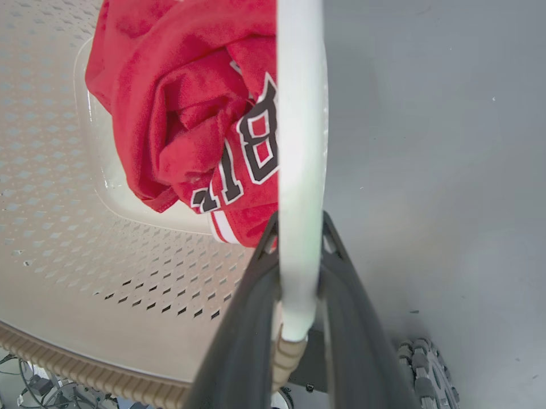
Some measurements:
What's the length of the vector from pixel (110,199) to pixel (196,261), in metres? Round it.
roughly 0.14 metres

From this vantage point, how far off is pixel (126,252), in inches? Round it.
roughly 11 inches

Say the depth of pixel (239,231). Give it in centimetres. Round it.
roughly 20 centimetres

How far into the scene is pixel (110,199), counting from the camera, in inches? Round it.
roughly 13 inches

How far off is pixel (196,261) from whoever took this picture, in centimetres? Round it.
roughly 25 centimetres

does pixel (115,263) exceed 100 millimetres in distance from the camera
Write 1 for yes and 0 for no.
1

